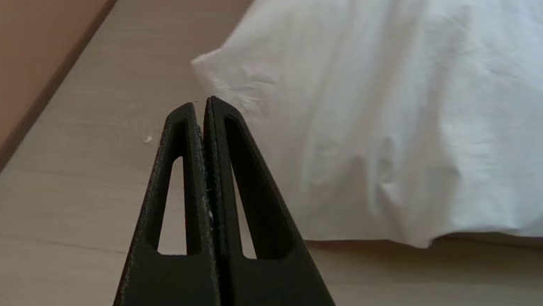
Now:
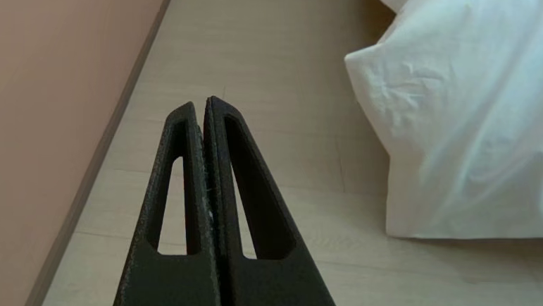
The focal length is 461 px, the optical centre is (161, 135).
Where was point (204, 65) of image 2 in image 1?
[130, 69]
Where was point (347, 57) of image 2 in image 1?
[194, 61]
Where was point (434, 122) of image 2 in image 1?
[273, 125]
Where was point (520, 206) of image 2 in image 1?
[355, 209]
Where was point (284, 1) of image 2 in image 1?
[225, 5]
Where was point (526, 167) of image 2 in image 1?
[351, 170]
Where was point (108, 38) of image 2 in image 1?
[13, 42]
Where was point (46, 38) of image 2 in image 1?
out of view
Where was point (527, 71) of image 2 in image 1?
[343, 76]
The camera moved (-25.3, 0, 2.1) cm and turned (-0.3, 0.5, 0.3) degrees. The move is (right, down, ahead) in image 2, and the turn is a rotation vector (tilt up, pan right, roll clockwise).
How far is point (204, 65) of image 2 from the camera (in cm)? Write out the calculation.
In image 1: (130, 69)
Lens distortion: small
Without the rotation = (130, 69) rotated by (0.3, -0.5, -0.3) degrees = (126, 67)
Disparity in x = 126 - 204 = -78 px
Pixels from centre = 126 - 161 = -35 px
Depth = (focal length * move right - pixels from centre * move ahead) / disparity = (461 * (-25.3) - (-35) * 2.1) / (-78) = (-11663.3 - (-73.5)) / (-78) = -11589.8 / (-78) = 148.6 cm
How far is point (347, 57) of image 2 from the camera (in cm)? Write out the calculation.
In image 1: (194, 61)
Lens distortion: small
Without the rotation = (194, 61) rotated by (0.3, -0.5, -0.3) degrees = (190, 58)
Disparity in x = 190 - 347 = -157 px
Pixels from centre = 190 - 161 = 29 px
Depth = (focal length * move right - pixels from centre * move ahead) / disparity = (461 * (-25.3) - 29 * 2.1) / (-157) = (-11663.3 - 60.9) / (-157) = -11724.2 / (-157) = 74.7 cm
